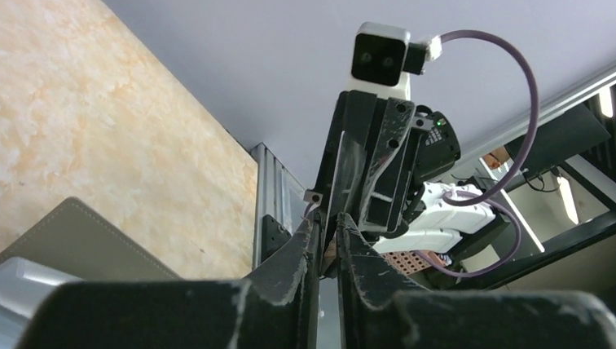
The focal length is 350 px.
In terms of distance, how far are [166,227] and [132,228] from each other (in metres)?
0.044

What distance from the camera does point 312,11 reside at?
59.4cm

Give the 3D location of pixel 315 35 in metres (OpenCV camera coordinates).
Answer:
(0.014, -0.244, 0.618)

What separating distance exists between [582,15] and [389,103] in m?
0.639

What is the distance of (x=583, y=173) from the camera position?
384.9 centimetres

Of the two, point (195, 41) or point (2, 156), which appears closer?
point (2, 156)

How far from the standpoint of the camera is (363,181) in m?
0.218

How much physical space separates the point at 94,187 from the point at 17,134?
2.66 inches

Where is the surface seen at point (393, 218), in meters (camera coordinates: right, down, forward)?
(0.066, 0.033, 0.265)

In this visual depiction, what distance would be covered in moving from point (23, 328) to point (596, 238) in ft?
15.088

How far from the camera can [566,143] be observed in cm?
84.4

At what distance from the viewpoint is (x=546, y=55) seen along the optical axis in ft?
2.214

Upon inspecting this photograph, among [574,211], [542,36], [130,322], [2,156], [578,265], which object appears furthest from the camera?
[574,211]

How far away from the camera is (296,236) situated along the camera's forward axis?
0.372 feet

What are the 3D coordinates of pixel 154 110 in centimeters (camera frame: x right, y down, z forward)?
(-20.1, -8.4, 47.2)

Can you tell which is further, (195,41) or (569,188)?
(569,188)

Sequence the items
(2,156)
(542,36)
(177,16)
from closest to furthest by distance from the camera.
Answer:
(2,156)
(177,16)
(542,36)

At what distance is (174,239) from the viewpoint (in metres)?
0.378

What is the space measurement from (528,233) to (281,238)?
39.03 inches

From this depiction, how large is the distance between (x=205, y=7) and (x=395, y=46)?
1.388 ft

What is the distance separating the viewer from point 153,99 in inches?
19.06

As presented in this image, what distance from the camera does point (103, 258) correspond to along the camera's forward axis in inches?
9.26
